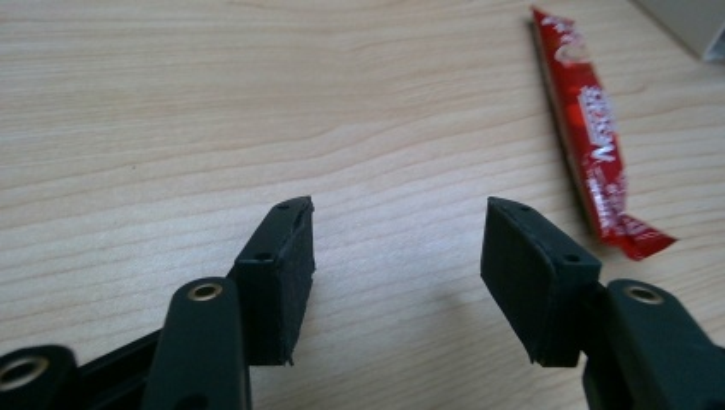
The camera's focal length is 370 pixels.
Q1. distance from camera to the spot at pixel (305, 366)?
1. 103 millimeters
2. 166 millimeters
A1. 1

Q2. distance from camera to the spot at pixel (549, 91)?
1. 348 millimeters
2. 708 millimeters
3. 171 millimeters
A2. 3

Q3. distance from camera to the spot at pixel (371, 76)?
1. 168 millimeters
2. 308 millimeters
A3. 1

